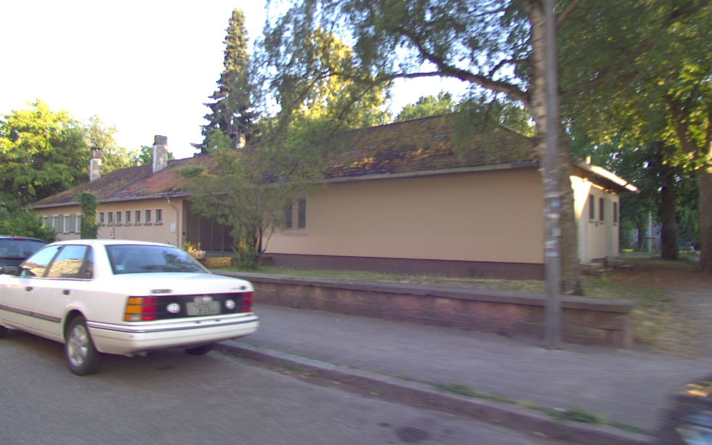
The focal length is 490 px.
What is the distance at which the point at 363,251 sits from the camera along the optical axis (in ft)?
57.7

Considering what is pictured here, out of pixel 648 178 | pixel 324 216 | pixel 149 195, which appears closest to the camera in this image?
pixel 324 216

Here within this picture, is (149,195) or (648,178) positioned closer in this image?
(648,178)

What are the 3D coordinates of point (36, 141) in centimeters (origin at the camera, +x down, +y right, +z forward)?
(-668, -2712, 3917)

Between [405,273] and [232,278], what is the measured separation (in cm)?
1152

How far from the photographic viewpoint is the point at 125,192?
28227 millimetres

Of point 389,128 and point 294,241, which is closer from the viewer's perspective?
point 294,241

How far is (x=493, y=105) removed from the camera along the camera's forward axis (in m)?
11.3

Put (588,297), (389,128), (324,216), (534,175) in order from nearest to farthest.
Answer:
(588,297)
(534,175)
(324,216)
(389,128)

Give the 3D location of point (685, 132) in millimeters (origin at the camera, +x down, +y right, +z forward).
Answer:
(-2991, 11242, 17936)

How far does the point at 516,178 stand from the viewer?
14.6 metres

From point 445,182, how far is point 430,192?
0.58 m

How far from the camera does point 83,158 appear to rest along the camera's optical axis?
42360mm

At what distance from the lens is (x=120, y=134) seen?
2465 inches

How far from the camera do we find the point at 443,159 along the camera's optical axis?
1612cm

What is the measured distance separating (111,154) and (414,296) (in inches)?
2623

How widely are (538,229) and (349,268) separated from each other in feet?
21.9

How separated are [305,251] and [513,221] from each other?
804 cm

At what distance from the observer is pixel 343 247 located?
1811 centimetres

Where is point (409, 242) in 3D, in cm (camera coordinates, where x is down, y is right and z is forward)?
(65, 175, 1656)

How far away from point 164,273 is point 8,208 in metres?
42.9

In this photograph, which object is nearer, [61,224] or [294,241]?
[294,241]

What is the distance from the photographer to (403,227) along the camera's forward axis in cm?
1667
